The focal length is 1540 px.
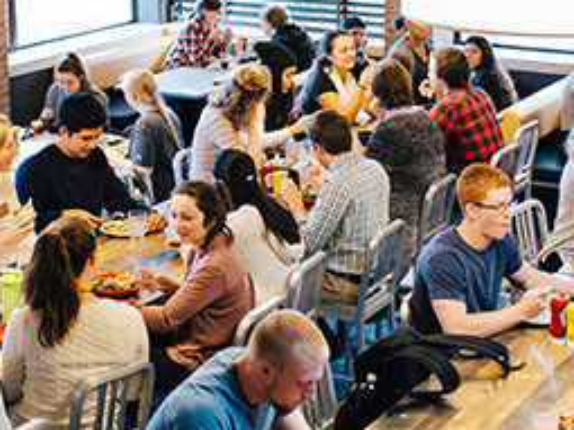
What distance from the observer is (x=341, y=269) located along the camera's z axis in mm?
6969

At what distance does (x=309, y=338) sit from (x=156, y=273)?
2034mm

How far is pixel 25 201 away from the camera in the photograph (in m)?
7.01

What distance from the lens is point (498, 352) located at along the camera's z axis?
5.18 metres

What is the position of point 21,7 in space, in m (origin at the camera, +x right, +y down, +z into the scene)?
(-2.08, -1.63, 12.26)

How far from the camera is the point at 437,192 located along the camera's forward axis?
25.8ft

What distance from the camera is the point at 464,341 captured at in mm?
5182

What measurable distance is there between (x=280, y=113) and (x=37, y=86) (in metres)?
2.82

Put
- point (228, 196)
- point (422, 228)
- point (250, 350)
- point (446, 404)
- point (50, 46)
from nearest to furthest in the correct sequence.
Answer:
point (250, 350) → point (446, 404) → point (228, 196) → point (422, 228) → point (50, 46)

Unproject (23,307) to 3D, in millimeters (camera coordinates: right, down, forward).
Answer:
(-851, 299, 5040)

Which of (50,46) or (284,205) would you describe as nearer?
(284,205)

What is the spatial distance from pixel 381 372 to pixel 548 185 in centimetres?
564

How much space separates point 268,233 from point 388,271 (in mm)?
1059

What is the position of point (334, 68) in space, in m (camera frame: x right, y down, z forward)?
(0.31, -0.95, 9.96)

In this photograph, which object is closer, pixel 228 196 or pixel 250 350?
pixel 250 350

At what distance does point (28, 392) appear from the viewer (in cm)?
502

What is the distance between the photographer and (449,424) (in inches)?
187

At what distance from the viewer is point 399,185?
7708 mm

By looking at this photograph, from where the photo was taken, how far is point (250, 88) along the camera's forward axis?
25.0 feet

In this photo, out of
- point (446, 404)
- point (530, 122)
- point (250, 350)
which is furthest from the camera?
point (530, 122)

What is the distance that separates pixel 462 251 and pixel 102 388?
142 cm

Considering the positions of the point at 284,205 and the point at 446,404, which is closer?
the point at 446,404

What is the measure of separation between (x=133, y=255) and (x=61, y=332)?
1.61m
